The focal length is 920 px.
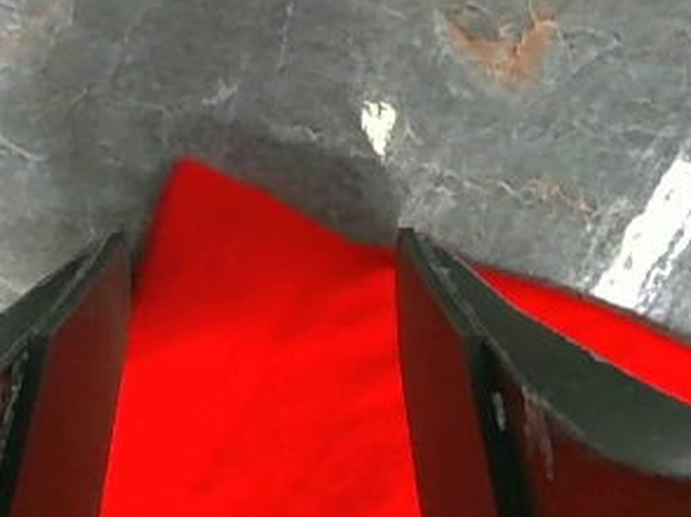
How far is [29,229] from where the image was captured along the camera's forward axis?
14.7 centimetres

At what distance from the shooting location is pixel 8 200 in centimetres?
14.5

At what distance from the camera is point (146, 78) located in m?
0.141

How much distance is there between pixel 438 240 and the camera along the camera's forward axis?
0.164 metres

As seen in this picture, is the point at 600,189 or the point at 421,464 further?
the point at 600,189

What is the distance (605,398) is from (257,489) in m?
0.106

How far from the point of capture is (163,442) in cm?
17.0

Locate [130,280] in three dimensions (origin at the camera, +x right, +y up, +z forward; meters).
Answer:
(-0.035, -0.003, 0.147)

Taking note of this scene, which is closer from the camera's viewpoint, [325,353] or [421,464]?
[421,464]

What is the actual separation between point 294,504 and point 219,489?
0.015m

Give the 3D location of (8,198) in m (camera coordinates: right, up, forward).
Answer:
(-0.054, 0.010, 0.144)

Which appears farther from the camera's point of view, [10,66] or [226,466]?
[226,466]

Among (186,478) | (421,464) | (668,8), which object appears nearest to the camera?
(421,464)

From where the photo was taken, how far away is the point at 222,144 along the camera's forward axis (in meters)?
0.148

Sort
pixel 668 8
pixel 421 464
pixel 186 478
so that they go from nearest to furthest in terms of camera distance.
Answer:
pixel 421 464 < pixel 668 8 < pixel 186 478

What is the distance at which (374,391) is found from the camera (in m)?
0.173

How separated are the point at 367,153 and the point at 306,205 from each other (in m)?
0.013

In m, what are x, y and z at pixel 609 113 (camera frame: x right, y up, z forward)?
(0.045, 0.025, 0.160)

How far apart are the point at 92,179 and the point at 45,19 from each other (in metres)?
0.027

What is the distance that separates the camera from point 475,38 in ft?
0.488

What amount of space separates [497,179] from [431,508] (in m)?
0.060

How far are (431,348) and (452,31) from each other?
0.056m

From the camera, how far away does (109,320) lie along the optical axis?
0.424 ft
